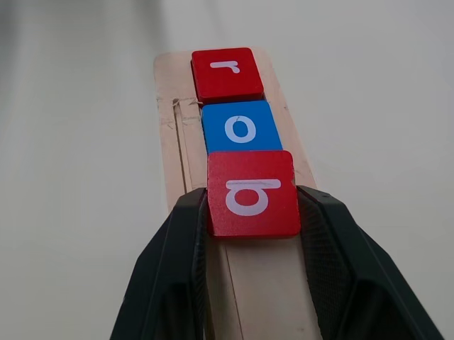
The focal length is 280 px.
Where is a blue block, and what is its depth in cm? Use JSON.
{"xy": [235, 127], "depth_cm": 12.5}
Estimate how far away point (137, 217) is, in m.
0.12
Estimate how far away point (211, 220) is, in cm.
9.0
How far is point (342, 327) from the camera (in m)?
0.07
